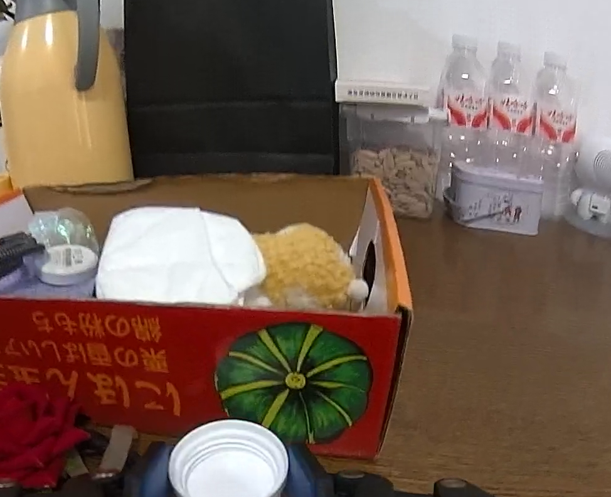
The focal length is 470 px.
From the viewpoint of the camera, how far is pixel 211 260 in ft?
0.704

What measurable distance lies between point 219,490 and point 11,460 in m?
0.098

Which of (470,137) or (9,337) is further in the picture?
(470,137)

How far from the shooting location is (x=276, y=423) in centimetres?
17.6

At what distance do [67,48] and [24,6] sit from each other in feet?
0.287

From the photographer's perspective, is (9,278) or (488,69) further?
(488,69)

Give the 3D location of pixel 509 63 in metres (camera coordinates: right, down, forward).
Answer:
(0.275, -0.255, 0.545)

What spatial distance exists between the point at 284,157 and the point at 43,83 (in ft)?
0.909

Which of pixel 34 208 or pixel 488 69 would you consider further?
pixel 488 69

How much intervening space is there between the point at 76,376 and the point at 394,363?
0.132 m

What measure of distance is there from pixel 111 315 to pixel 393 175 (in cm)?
40.3

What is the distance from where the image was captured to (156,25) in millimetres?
513

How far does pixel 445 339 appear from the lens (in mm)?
280

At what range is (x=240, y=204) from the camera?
38.1 centimetres

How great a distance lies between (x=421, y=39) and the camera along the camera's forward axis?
0.575 m

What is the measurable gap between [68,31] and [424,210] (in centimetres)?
42.4

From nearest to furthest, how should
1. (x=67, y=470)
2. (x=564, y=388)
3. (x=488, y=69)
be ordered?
(x=67, y=470) → (x=564, y=388) → (x=488, y=69)

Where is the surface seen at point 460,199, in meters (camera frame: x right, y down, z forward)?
(0.176, -0.060, 0.510)

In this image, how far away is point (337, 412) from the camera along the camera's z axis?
17.1cm

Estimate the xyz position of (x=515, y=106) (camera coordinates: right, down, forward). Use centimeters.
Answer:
(27.1, -19.1, 53.7)

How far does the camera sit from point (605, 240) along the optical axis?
52.7cm

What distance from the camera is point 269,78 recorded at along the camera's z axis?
20.16 inches

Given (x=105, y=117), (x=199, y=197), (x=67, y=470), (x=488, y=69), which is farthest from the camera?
(x=488, y=69)
